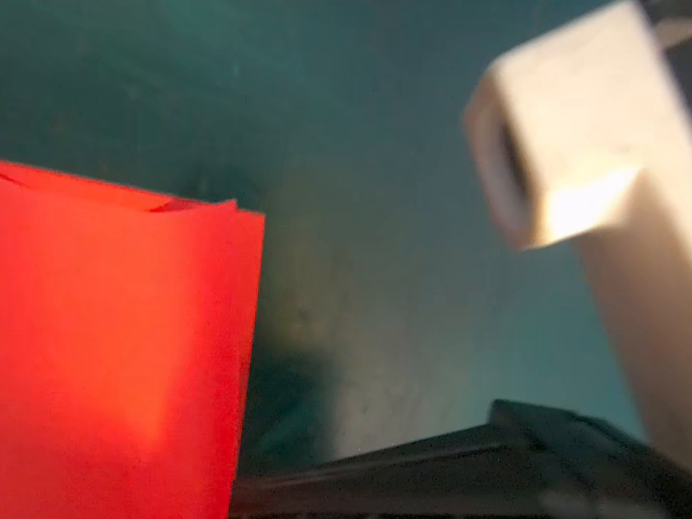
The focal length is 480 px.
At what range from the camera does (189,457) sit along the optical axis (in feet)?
0.341

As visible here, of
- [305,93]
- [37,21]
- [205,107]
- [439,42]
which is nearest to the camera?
[37,21]

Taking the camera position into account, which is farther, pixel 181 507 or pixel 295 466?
pixel 295 466

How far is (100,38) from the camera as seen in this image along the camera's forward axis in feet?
0.305

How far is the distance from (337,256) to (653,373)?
0.244 feet

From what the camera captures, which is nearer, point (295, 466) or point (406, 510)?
point (406, 510)

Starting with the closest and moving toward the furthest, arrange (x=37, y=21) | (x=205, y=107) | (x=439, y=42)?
(x=37, y=21) < (x=205, y=107) < (x=439, y=42)

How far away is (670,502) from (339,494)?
5.6cm

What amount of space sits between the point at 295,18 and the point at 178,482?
0.111 m

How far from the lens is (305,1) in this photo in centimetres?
13.2

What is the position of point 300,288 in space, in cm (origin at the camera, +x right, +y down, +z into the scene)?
(-1.3, 0.8, 13.8)

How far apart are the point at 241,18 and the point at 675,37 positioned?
8.0 centimetres

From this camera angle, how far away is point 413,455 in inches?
4.43

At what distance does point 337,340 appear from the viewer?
0.492 ft

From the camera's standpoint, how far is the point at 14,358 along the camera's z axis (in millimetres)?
81

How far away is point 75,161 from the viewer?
0.090 metres

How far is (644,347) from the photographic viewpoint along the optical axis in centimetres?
9.9

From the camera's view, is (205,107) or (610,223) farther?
(205,107)

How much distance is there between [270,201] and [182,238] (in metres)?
0.029

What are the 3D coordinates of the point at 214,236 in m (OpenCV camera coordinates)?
(-0.032, -0.005, 0.113)

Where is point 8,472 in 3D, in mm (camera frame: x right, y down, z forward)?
(-66, 40, 80)

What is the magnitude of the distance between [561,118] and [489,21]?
120mm

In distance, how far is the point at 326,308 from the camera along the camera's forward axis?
145 mm
